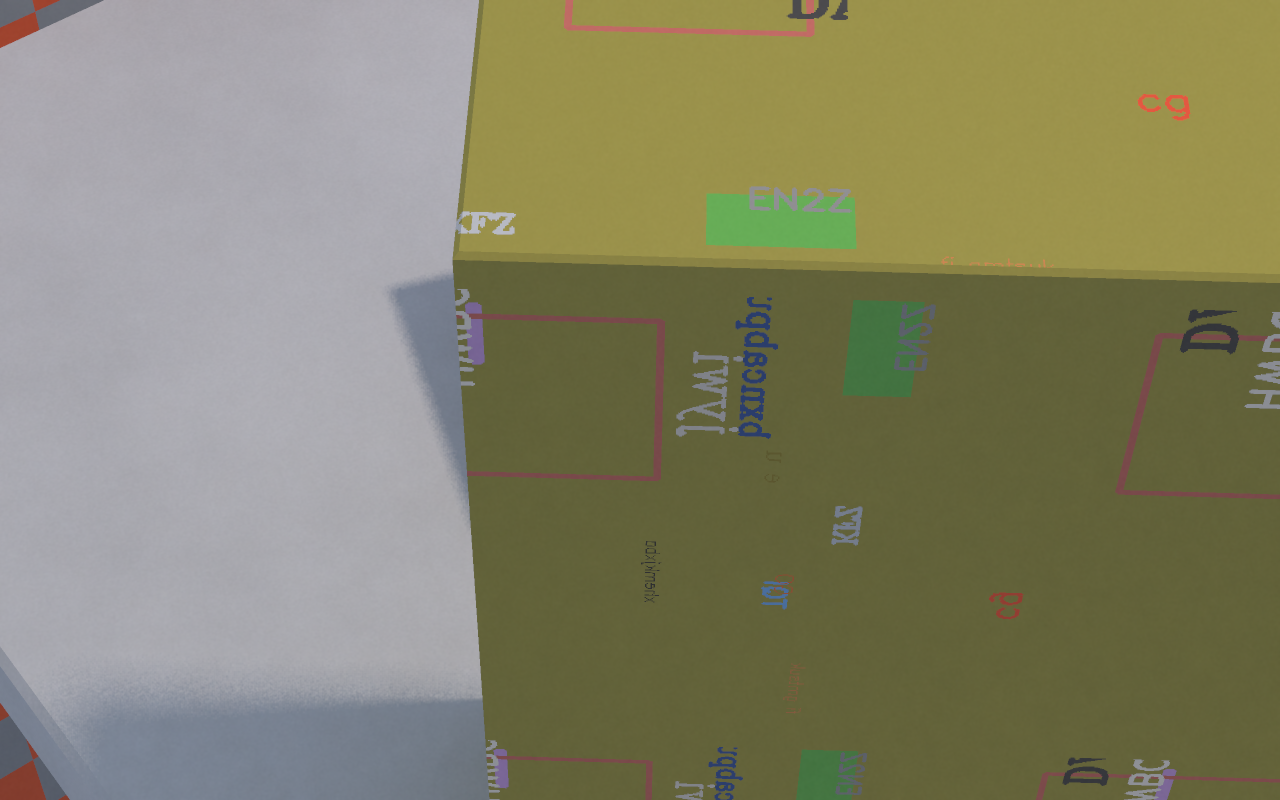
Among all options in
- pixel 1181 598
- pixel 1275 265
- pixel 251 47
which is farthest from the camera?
pixel 251 47

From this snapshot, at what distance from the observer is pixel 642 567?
1.203ft

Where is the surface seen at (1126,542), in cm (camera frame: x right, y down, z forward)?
(7.0, 2.0, 35.9)

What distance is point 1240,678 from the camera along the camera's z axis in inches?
15.15

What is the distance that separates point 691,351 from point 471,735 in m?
0.19

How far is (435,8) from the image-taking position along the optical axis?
63.7 centimetres

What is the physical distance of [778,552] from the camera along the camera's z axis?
363mm

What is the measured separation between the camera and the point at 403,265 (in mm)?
581

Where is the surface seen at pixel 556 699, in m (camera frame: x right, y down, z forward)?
(-0.013, 0.047, 0.395)

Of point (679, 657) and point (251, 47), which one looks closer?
point (679, 657)

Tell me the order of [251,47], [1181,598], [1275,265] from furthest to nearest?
[251,47]
[1181,598]
[1275,265]

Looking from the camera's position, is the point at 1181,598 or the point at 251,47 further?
the point at 251,47

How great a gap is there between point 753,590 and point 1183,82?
0.10 meters

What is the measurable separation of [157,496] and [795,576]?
0.21 meters

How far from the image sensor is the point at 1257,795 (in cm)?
41.1

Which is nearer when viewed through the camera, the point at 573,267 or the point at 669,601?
the point at 573,267

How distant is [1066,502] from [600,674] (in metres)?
0.08

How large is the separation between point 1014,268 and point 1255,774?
5.11 inches

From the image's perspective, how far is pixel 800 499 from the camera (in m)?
0.35

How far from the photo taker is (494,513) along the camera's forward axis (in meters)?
0.36

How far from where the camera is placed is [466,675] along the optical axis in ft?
1.67

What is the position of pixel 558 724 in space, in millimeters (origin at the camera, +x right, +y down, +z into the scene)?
(-13, 52, 400)

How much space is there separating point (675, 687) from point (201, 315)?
0.713 ft
